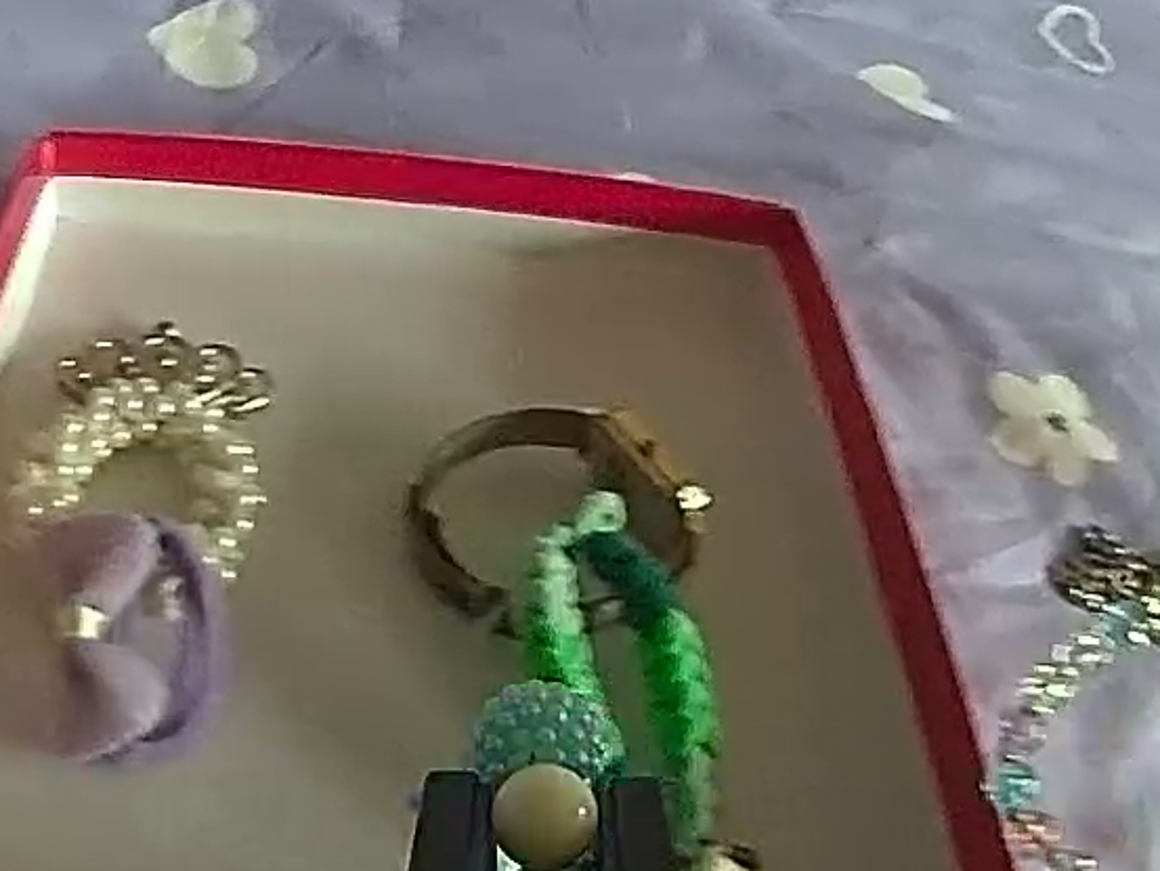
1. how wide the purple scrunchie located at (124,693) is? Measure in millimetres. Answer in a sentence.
To grasp the purple scrunchie located at (124,693), the gripper must open about 35 millimetres.
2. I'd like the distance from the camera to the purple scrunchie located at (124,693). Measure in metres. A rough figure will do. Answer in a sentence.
The distance from the camera to the purple scrunchie located at (124,693) is 0.22 metres.
